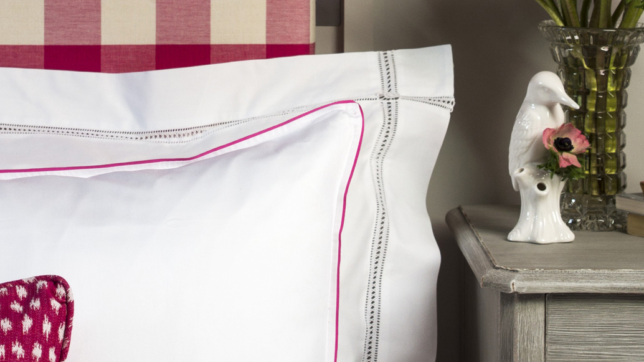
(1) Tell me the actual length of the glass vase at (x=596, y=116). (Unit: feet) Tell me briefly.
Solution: It's about 0.7 feet long.
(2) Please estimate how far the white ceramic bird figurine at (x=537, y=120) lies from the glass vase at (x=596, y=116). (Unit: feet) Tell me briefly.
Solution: Roughly 0.4 feet in a straight line.
